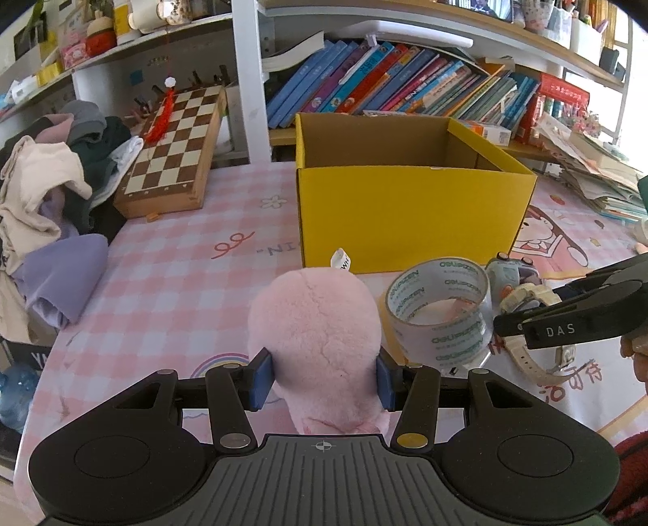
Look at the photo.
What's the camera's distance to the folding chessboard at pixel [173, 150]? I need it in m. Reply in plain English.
Relative to the camera, the folding chessboard at pixel [173, 150] sits at a depth of 0.407 m.
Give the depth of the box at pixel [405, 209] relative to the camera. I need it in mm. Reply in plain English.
Relative to the camera, the box at pixel [405, 209] sits at a depth of 256 mm.
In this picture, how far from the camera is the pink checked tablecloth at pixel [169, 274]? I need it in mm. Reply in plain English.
In camera coordinates, the pink checked tablecloth at pixel [169, 274] has a depth of 315 mm.
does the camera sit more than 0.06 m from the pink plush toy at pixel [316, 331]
Yep
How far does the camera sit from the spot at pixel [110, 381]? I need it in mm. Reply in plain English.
The z-distance from the camera to the spot at pixel [110, 381] is 214 mm.
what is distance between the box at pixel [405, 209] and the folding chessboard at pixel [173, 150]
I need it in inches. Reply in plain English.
In the real scene, the box at pixel [405, 209] and the folding chessboard at pixel [173, 150] are separated by 14.7 in, point to point.
